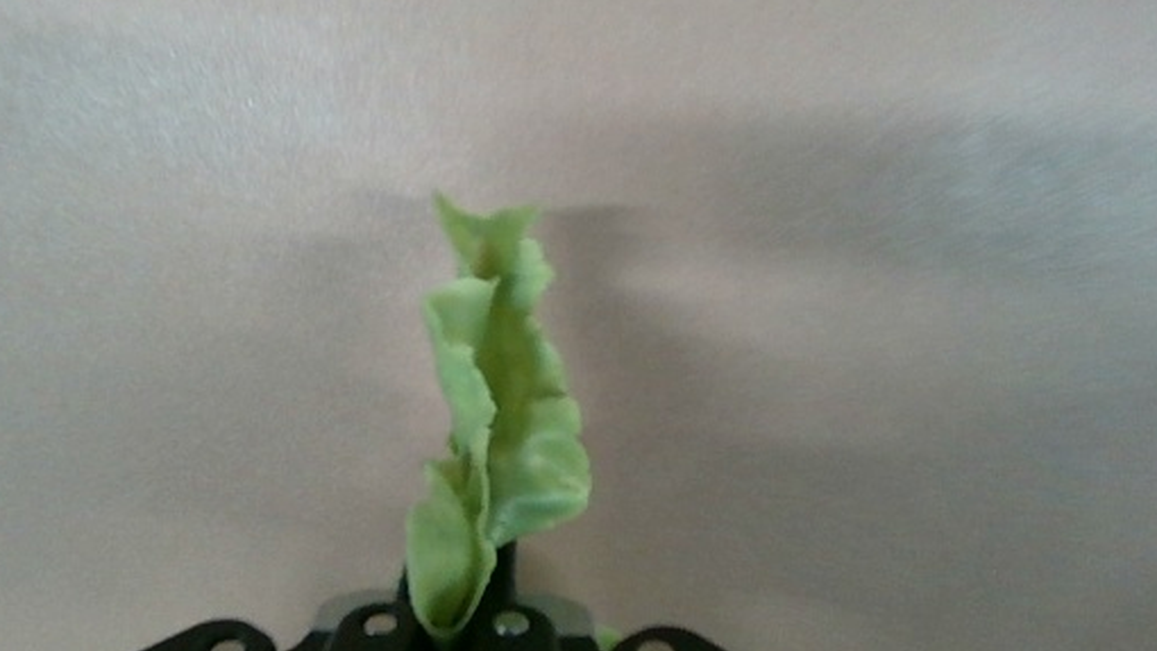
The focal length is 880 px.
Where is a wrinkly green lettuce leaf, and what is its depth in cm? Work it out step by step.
Position in the image: (511, 479)
Endpoints: (492, 569), (522, 207)
Apparent size = √((522 - 492)² + (569 - 207)²) = 363 px
Real size ≈ 5.8 cm
Distance from the camera = focal length · real size / apparent size = 880 · 5.8 / 363 = 14.1 cm
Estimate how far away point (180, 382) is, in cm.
21.0
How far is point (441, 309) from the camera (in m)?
0.138
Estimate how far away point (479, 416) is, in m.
0.131
